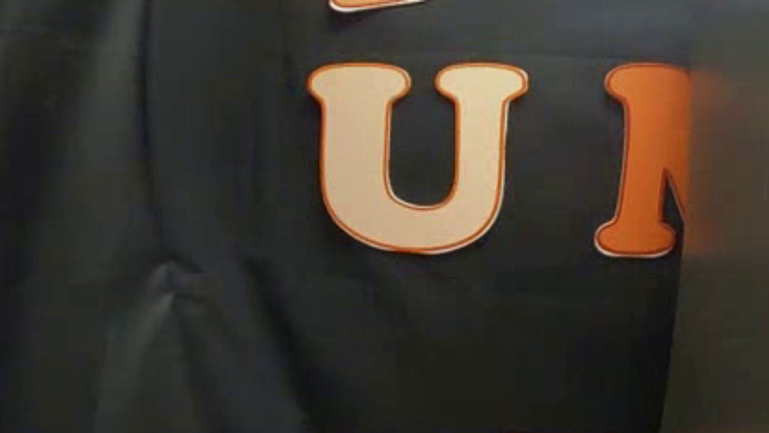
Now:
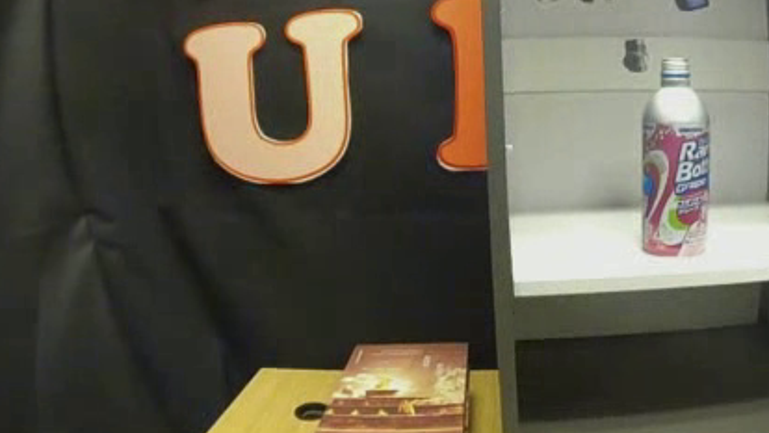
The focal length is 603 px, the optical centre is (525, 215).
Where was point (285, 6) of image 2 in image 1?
[434, 52]
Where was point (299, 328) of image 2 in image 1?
[412, 412]
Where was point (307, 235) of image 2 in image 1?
[431, 311]
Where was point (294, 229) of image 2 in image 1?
[416, 303]
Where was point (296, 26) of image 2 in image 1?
[449, 77]
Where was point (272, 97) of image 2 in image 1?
[410, 153]
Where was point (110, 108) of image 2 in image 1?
[208, 143]
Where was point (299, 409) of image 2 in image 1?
out of view
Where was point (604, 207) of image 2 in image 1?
out of view
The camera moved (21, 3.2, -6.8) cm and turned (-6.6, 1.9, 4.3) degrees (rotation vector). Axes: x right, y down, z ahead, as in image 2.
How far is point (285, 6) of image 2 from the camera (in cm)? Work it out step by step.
Match in image 1: (434, 52)
Lens distortion: too large to triangulate
Depth ≈ 87.5 cm
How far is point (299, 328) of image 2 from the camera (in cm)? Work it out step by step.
Match in image 1: (412, 412)
Lens distortion: too large to triangulate
Depth ≈ 101.3 cm
